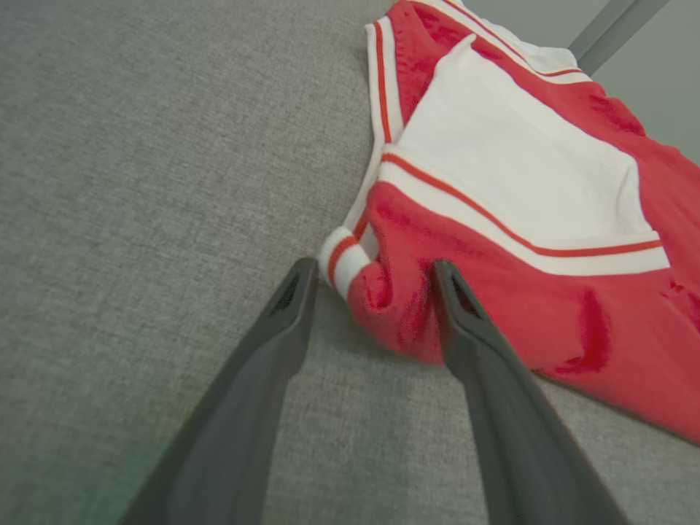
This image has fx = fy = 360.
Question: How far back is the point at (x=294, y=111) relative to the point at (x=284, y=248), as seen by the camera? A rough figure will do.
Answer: 3 cm

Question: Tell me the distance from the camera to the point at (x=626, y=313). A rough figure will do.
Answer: 14 cm

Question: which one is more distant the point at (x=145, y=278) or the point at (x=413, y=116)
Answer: The point at (x=413, y=116)

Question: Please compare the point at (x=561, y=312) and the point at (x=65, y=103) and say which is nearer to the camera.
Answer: The point at (x=65, y=103)

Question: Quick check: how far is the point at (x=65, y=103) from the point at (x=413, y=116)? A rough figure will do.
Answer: 12 cm

